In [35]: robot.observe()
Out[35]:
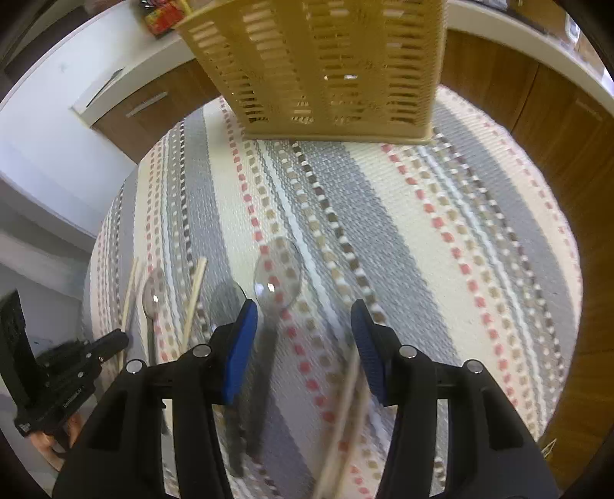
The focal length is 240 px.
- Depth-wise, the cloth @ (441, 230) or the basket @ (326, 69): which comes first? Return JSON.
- {"value": "basket"}
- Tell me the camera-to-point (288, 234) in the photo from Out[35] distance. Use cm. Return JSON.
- {"value_cm": 17.7}
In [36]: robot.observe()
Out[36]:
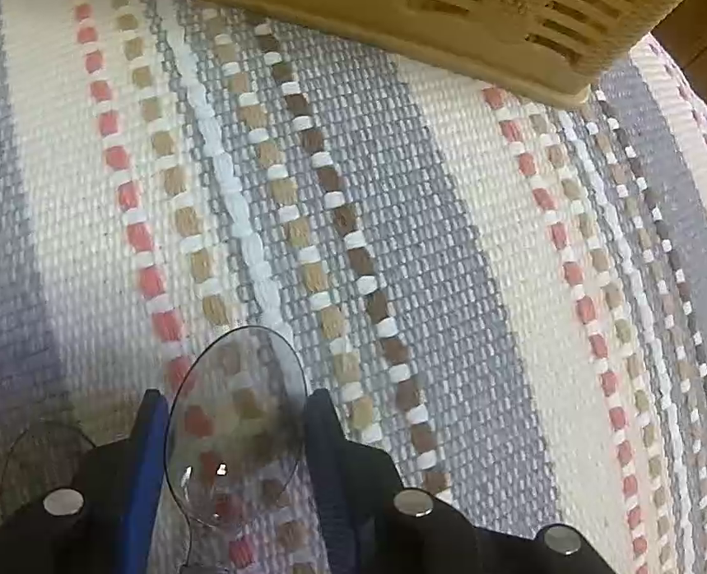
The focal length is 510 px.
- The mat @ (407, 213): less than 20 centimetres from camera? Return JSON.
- {"value": true}
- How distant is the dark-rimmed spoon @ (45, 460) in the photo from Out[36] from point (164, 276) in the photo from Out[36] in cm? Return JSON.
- {"value_cm": 6.1}
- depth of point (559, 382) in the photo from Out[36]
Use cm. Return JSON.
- {"value_cm": 15.0}
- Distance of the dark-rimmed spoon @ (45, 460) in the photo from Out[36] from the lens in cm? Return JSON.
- {"value_cm": 11.2}
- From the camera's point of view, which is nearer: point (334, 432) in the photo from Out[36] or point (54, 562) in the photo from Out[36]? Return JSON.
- {"value": "point (54, 562) in the photo from Out[36]"}
